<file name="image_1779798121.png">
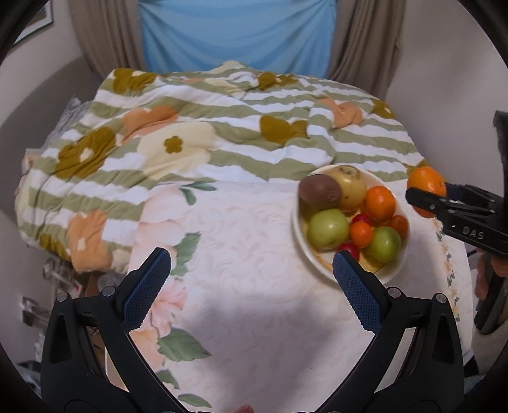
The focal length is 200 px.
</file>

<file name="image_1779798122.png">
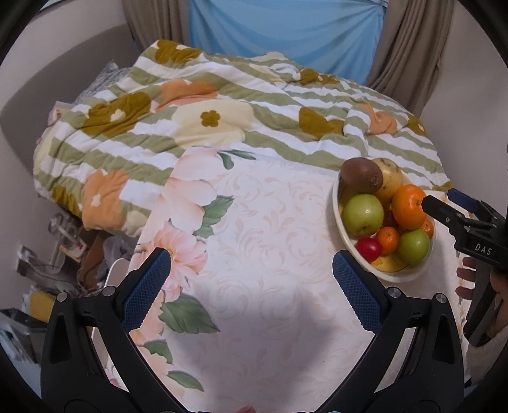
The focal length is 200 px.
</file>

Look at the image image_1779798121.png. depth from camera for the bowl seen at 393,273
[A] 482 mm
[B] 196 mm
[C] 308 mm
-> [B]
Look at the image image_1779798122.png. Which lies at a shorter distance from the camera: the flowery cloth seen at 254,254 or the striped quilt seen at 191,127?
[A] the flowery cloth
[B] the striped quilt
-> [A]
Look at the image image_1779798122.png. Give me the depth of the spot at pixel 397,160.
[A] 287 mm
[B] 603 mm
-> [B]
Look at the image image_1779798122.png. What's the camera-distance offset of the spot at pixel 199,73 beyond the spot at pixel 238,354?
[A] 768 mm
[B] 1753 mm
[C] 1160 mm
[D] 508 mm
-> [D]
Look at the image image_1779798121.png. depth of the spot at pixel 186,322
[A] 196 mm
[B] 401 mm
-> [A]
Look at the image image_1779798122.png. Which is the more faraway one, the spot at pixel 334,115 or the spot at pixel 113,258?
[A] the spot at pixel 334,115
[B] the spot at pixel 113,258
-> [A]
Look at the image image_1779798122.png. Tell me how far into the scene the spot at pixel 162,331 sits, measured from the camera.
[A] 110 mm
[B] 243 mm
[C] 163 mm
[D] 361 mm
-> [C]
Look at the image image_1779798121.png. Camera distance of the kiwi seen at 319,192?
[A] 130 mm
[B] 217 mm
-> [B]
